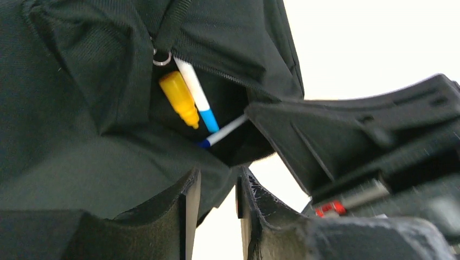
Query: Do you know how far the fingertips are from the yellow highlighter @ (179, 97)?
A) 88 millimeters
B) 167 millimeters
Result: A
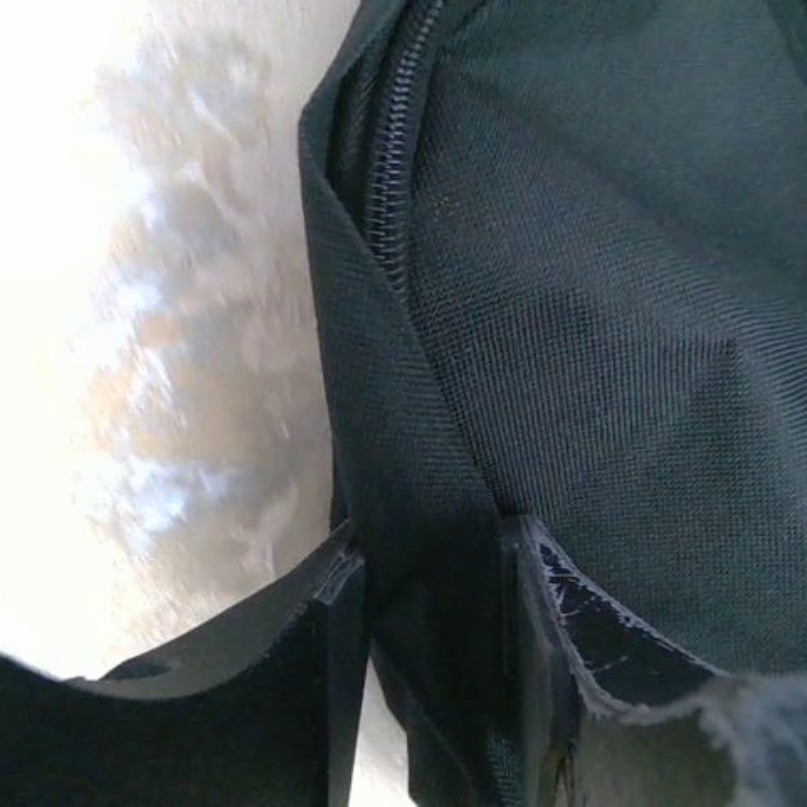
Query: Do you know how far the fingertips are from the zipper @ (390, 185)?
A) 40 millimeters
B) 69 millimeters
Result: B
